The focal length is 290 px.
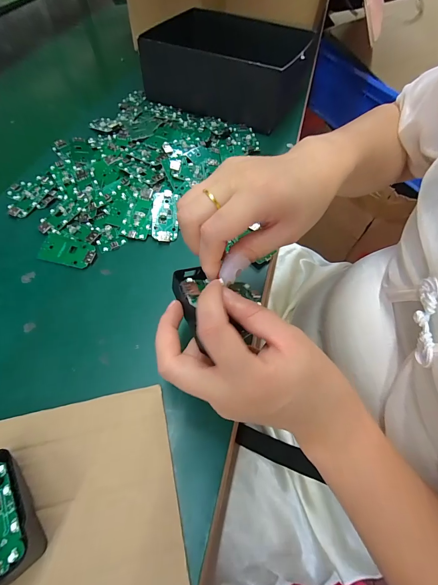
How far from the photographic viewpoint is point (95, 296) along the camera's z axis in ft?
0.95

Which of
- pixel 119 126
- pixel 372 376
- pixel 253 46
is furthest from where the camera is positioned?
pixel 253 46

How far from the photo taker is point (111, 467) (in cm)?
21.9

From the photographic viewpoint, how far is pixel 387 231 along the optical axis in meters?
0.72

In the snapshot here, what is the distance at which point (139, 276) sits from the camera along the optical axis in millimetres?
300

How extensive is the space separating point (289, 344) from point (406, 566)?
0.518ft

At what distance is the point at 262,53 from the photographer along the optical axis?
451 millimetres

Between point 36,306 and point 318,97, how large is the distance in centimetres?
73.6

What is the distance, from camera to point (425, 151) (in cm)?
26.0

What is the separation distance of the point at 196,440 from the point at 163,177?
293 mm

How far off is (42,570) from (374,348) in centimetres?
29.7

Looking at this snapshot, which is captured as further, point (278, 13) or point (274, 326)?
point (278, 13)

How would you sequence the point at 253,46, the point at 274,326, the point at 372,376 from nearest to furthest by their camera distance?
the point at 274,326, the point at 372,376, the point at 253,46

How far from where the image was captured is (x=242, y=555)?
0.32 meters

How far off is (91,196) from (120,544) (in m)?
0.32

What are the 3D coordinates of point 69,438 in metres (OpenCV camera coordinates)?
(-0.114, 0.108, 0.223)

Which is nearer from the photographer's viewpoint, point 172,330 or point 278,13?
point 172,330

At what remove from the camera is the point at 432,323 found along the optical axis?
0.22 m

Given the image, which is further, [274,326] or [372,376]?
[372,376]

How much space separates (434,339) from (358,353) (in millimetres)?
83

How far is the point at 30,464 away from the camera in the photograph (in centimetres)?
21.4

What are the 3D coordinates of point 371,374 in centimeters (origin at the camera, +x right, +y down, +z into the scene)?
(13.9, 7.2, 27.8)

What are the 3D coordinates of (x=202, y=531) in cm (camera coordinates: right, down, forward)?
(-1.2, 15.8, 20.8)
